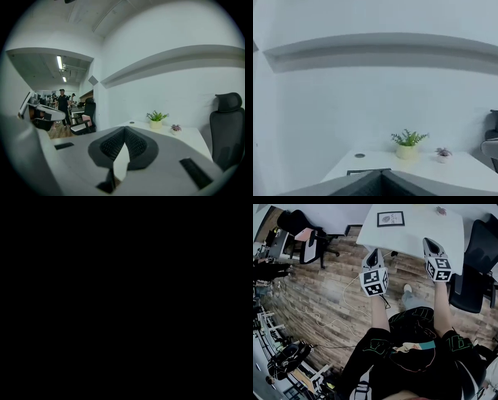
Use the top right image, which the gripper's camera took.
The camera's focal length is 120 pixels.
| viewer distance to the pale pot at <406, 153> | 66.0cm |
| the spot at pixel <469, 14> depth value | 63.4cm |
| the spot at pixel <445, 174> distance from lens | 46.5cm |
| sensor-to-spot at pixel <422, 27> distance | 65.9cm |
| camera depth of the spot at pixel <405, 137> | 71.6cm |
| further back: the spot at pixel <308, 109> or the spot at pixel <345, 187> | the spot at pixel <308, 109> |
